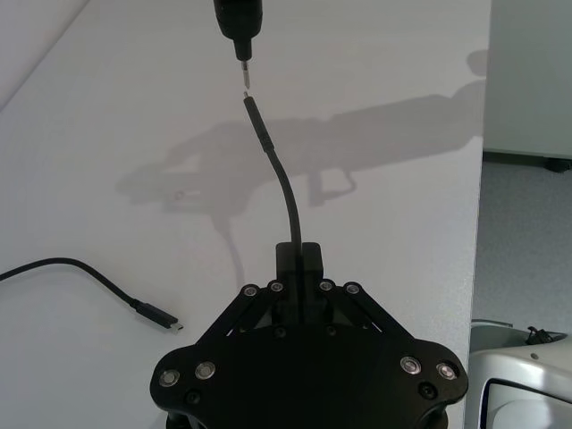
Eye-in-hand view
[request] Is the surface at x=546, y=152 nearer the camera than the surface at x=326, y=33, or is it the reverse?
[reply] the surface at x=326, y=33
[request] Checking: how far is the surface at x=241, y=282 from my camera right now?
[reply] 25.2 cm
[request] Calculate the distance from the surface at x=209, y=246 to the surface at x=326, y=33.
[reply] 26.8 cm
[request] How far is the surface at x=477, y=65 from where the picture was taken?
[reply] 33.1 cm
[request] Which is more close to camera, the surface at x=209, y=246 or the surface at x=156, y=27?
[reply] the surface at x=209, y=246
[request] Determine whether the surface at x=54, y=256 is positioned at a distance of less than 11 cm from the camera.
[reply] no
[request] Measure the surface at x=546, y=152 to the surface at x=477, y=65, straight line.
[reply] 119.4 cm
